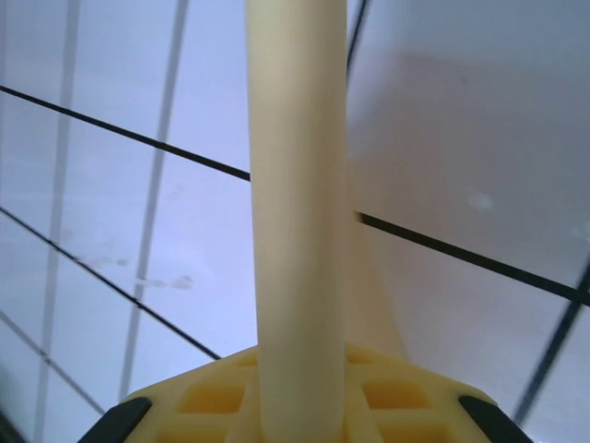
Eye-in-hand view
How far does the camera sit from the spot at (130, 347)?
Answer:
23.9 cm.
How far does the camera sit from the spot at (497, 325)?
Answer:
12.7 cm.
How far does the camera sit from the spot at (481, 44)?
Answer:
12.1 cm.
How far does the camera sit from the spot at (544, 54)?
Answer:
11.2 cm.
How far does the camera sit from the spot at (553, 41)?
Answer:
11.1 cm.
